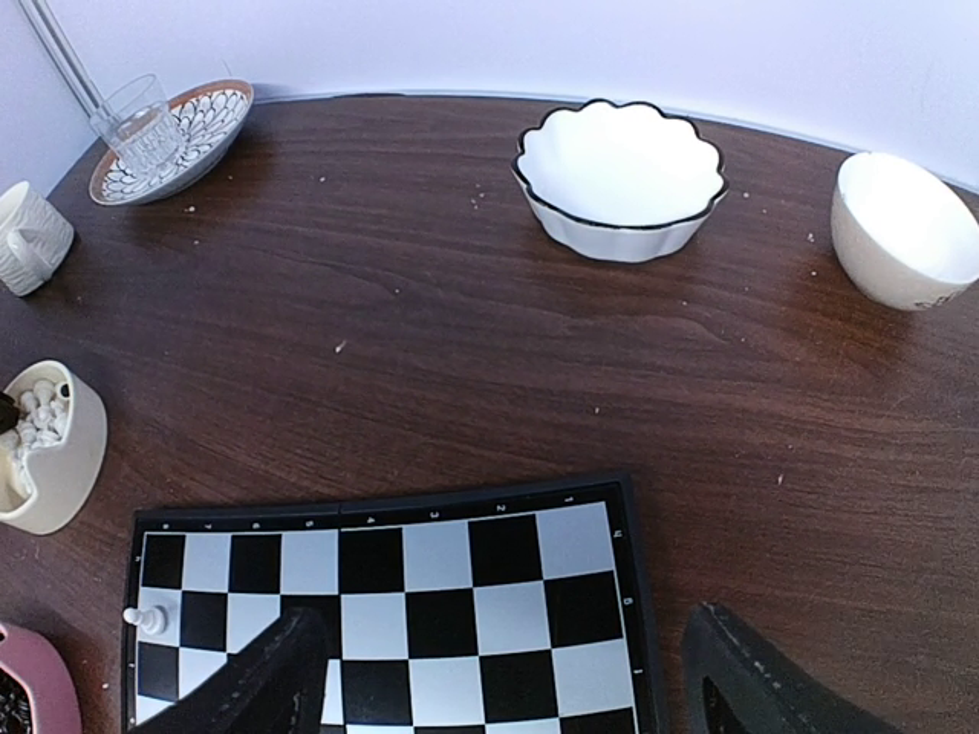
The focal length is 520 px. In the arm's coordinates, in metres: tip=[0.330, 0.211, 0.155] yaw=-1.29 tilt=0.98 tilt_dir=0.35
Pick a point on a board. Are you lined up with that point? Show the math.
Board: at (491, 610)
Spot straight below the gripper: (540, 649)
Gap right in the picture ≈ -0.021 m
Gap up in the picture ≈ 0.018 m
Picture right, in the arm's axes = (cos(yaw), sin(yaw)) = (cos(-1.29), sin(-1.29)) = (0.277, -0.961)
Picture up, in the arm's axes = (-sin(yaw), cos(yaw)) = (0.961, 0.277)
Move = gap right × picture right + gap up × picture up = -0.021 × (0.277, -0.961) + 0.018 × (0.961, 0.277) = (0.011, 0.025) m
New position = tip + move = (0.330, 0.211) + (0.011, 0.025) = (0.341, 0.236) m
Distance to move = √(0.011² + 0.025²) = 0.027 m
Lined up (within 0.02 m)? 0.027 ≥ 0.02, so no
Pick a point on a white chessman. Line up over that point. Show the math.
White chessman: at (150, 620)
Spot straight below the gripper: (540, 649)
Gap right in the picture ≈ -0.207 m
Gap up in the picture ≈ -0.004 m
Picture right, in the arm's axes = (cos(yaw), sin(yaw)) = (cos(-1.29), sin(-1.29)) = (0.277, -0.961)
Picture up, in the arm's axes = (-sin(yaw), cos(yaw)) = (0.961, 0.277)
Move = gap right × picture right + gap up × picture up = -0.207 × (0.277, -0.961) + (-0.004) × (0.961, 0.277) = (-0.061, 0.198) m
New position = tip + move = (0.330, 0.211) + (-0.061, 0.198) = (0.269, 0.409) m
Distance to move = √((-0.061)² + 0.198²) = 0.207 m
Already lined up (within 0.02 m)? 0.207 ≥ 0.02, so no
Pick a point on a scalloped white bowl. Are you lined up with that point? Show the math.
Scalloped white bowl: at (620, 182)
Spot straight below the gripper: (540, 649)
Gap right in the picture ≈ 0.074 m
Gap up in the picture ≈ 0.292 m
Picture right, in the arm's axes = (cos(yaw), sin(yaw)) = (cos(-1.29), sin(-1.29)) = (0.277, -0.961)
Picture up, in the arm's axes = (-sin(yaw), cos(yaw)) = (0.961, 0.277)
Move = gap right × picture right + gap up × picture up = 0.074 × (0.277, -0.961) + 0.292 × (0.961, 0.277) = (0.301, 0.010) m
New position = tip + move = (0.330, 0.211) + (0.301, 0.010) = (0.631, 0.221) m
Distance to move = √(0.301² + 0.010²) = 0.301 m
Lined up (within 0.02 m)? 0.301 ≥ 0.02, so no
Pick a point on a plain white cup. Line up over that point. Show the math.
Plain white cup: at (906, 236)
Spot straight below the gripper: (540, 649)
Gap right in the picture ≈ 0.283 m
Gap up in the picture ≈ 0.223 m
Picture right, in the arm's axes = (cos(yaw), sin(yaw)) = (cos(-1.29), sin(-1.29)) = (0.277, -0.961)
Picture up, in the arm's axes = (-sin(yaw), cos(yaw)) = (0.961, 0.277)
Move = gap right × picture right + gap up × picture up = 0.283 × (0.277, -0.961) + 0.223 × (0.961, 0.277) = (0.293, -0.210) m
New position = tip + move = (0.330, 0.211) + (0.293, -0.210) = (0.623, 0.001) m
Distance to move = √(0.293² + (-0.210)²) = 0.360 m
Already lined up (within 0.02 m)? 0.360 ≥ 0.02, so no
